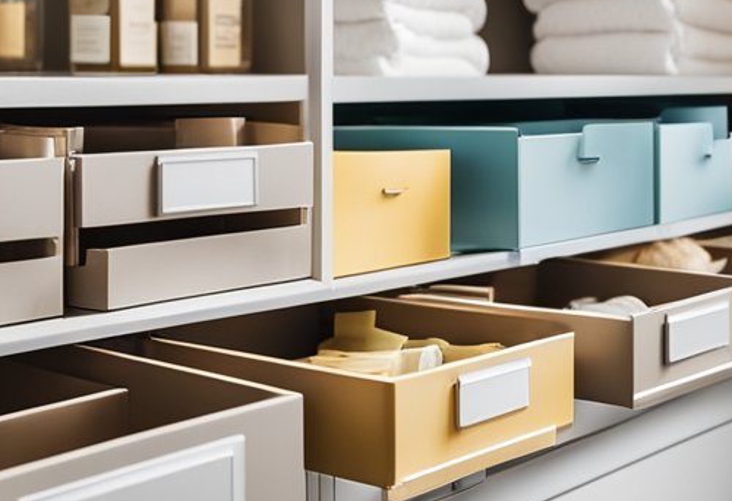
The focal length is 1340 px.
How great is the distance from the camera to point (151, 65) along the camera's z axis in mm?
1360

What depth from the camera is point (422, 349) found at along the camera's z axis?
1.32 m

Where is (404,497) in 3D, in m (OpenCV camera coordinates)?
(0.03, 0.21, 1.14)

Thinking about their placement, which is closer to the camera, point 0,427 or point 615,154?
point 0,427

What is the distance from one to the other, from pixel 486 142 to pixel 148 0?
15.3 inches

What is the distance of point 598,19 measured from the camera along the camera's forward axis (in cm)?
194

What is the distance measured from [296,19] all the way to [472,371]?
0.40 m

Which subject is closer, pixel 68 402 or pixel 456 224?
pixel 68 402

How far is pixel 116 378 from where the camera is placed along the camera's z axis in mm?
1167

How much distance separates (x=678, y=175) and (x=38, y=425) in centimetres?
94

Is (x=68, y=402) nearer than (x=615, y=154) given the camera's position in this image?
Yes

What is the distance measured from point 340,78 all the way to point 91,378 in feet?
1.27

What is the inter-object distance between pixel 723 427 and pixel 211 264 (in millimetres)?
970

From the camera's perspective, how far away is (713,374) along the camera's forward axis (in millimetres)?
1489

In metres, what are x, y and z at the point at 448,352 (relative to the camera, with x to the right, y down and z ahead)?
(0.09, 0.11, 1.38)

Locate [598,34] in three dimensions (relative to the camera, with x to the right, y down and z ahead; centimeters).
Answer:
(34, -32, 196)

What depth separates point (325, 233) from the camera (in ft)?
4.27

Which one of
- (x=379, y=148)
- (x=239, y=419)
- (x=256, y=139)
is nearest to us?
(x=239, y=419)

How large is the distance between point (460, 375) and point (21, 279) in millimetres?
377

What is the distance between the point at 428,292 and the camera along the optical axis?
62.6 inches

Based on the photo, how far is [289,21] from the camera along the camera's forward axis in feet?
4.39

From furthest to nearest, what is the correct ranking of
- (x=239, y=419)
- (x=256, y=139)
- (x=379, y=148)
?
(x=379, y=148), (x=256, y=139), (x=239, y=419)

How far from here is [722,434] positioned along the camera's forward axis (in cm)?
188
